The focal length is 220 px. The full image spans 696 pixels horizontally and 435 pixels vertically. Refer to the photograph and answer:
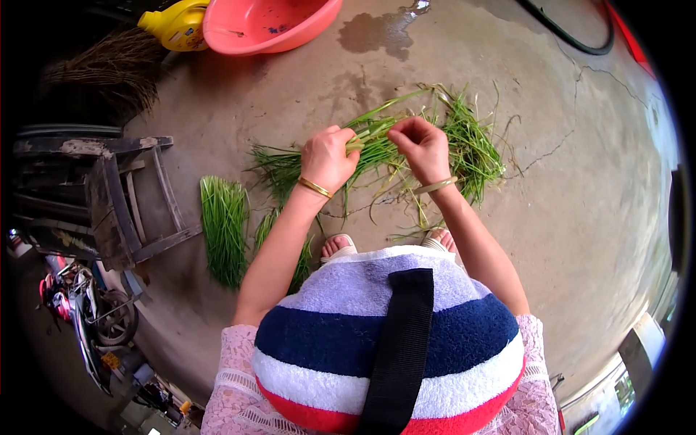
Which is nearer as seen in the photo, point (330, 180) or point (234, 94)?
point (330, 180)

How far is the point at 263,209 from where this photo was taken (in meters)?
0.541

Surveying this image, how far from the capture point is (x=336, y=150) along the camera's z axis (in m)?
0.282

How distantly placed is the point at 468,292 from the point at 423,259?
44 mm

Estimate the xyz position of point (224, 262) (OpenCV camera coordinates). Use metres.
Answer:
(-0.367, 0.129, 0.595)

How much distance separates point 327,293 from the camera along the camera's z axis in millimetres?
164

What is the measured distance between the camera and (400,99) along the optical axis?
1.329 feet

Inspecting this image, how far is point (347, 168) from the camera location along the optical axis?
1.005 ft

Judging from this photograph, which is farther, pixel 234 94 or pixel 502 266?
pixel 234 94

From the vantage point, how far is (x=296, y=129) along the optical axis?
1.513ft

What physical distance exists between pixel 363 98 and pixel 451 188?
0.922 ft

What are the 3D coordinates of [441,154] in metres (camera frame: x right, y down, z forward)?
(0.125, -0.086, 0.265)

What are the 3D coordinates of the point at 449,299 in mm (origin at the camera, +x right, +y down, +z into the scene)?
(69, 54, 132)

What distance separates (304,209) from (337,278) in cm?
14.0

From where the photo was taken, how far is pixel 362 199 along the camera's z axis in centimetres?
49.0

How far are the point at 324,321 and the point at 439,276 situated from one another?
88mm

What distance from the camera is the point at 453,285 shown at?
139 millimetres

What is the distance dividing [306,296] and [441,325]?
103 mm

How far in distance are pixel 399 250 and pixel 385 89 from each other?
392 mm

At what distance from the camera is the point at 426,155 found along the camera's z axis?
0.265 metres
